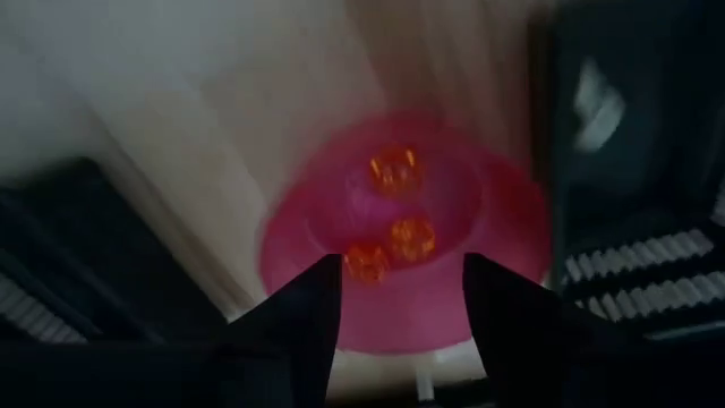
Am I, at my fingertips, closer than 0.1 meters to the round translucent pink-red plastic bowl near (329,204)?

Yes

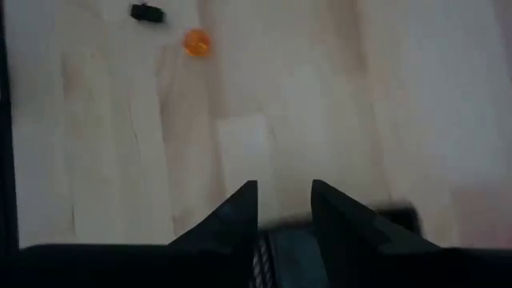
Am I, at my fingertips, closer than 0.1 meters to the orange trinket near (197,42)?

No

